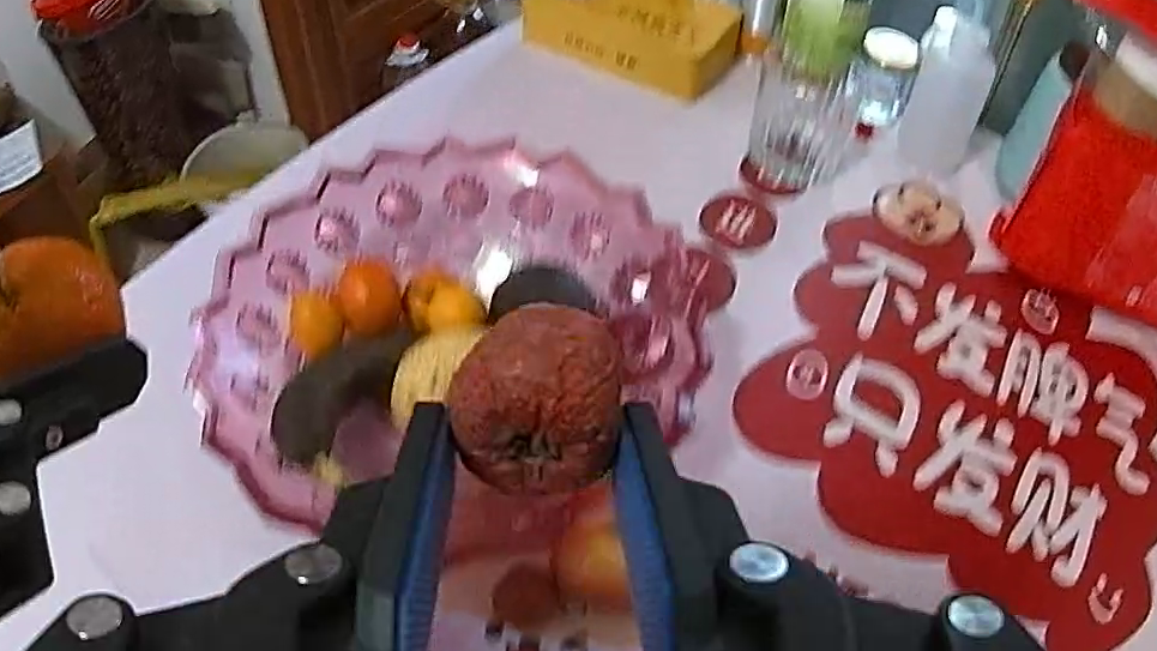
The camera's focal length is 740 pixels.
For a two-finger grasp, how wide is the small wrinkled brown-red fruit near (538,393), in cm? Just the number. 2.7
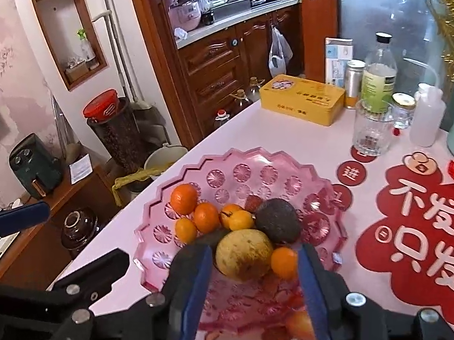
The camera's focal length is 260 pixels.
For a two-finger grasp, how wide is the small orange near (184,196), in cm? Just the number. 3.9
